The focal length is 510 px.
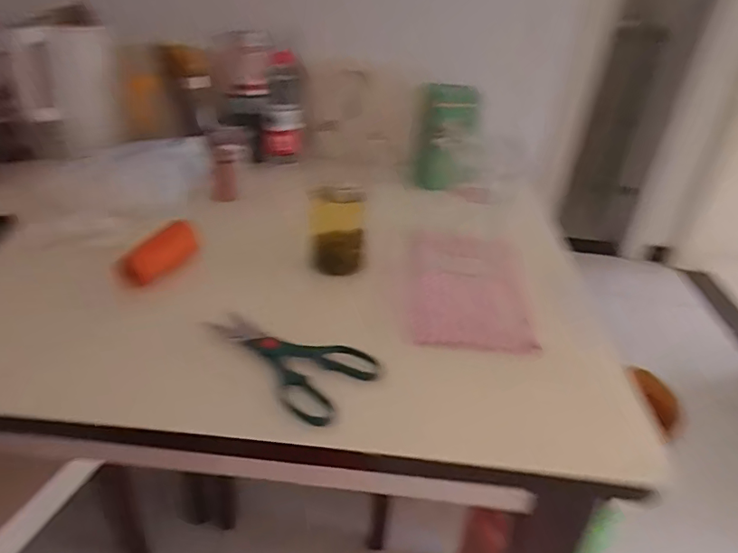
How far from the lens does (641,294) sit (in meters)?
2.125

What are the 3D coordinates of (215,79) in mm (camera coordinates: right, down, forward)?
(-237, -305, 793)

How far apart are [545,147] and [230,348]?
3.012ft

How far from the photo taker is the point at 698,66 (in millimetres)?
1796

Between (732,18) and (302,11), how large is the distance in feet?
4.858

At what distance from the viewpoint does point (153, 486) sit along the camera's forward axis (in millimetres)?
1070

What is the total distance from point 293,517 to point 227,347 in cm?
80.4

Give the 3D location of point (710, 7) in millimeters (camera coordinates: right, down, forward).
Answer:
(1106, -871, 1663)

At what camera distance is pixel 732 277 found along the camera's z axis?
2.109 meters

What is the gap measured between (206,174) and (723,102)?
6.133ft

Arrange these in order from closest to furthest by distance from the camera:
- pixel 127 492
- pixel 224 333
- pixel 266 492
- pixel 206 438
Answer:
pixel 206 438 → pixel 224 333 → pixel 127 492 → pixel 266 492

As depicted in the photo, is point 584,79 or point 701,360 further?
point 701,360

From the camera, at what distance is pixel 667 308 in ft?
6.802

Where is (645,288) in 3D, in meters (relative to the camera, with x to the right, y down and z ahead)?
(1.159, 0.051, 2.154)

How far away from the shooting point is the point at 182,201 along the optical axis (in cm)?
78.0

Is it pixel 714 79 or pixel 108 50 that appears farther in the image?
pixel 714 79

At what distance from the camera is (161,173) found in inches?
30.33

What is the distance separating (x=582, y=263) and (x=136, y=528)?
74.07 inches

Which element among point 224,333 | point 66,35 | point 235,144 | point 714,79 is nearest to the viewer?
point 224,333

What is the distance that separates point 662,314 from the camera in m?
2.047

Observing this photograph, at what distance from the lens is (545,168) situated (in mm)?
1204

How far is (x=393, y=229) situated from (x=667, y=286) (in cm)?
167.9

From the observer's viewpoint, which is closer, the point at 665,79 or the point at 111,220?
the point at 111,220
